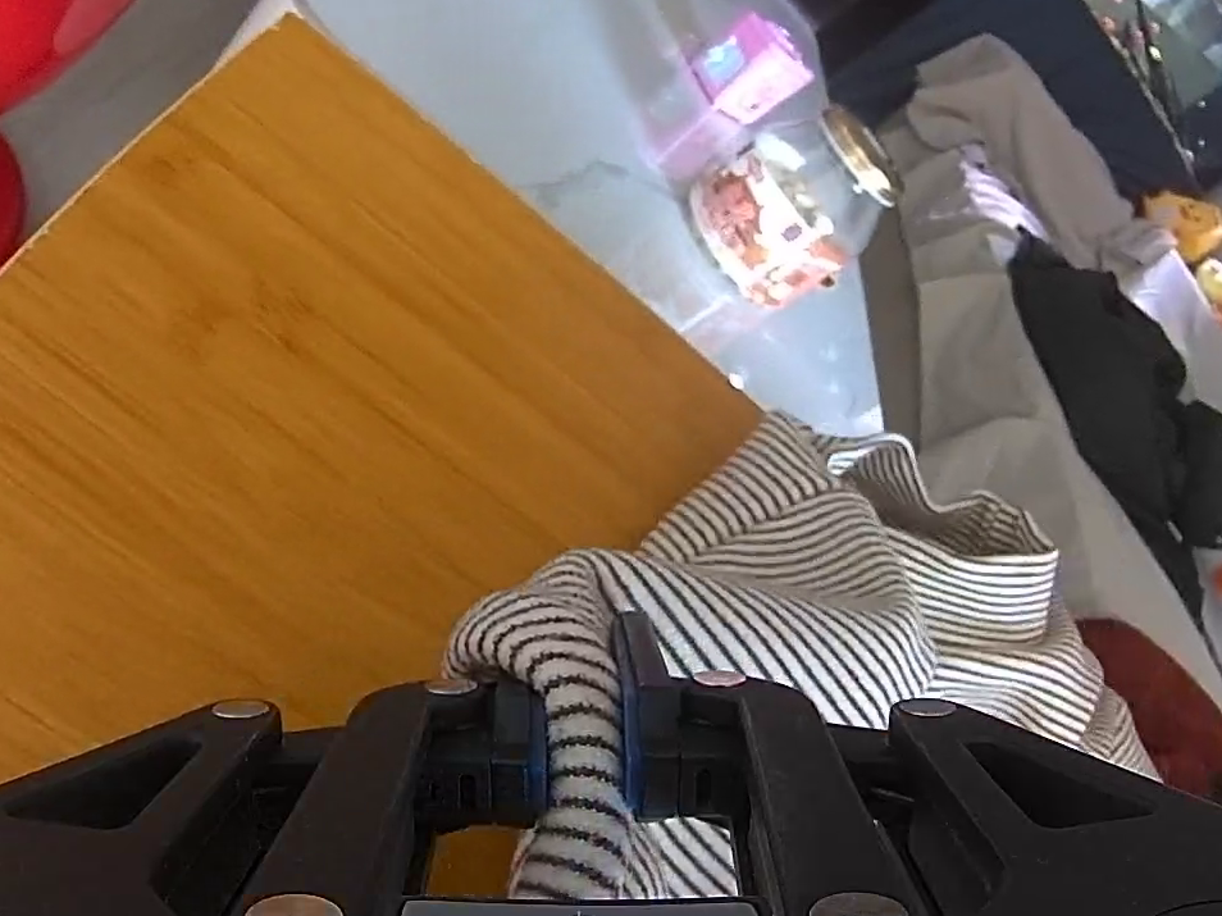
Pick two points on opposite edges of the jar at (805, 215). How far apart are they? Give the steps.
True size ≈ 11.8 cm
Edges: (751, 139), (843, 267)
Size in pixels = √((843 − 751)² + (267 − 139)²) = 158 px
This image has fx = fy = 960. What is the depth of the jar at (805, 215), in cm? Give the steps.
Distance from the camera = focal length × true size / size in pixels = 960 × 11.8 / 158 = 71.7 cm
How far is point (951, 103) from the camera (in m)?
2.033
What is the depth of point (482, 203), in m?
0.315
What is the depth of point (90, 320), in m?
0.188
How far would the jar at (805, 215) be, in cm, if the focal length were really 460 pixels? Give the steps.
Distance from the camera = focal length × true size / size in pixels = 460 × 11.8 / 158 = 34.4 cm
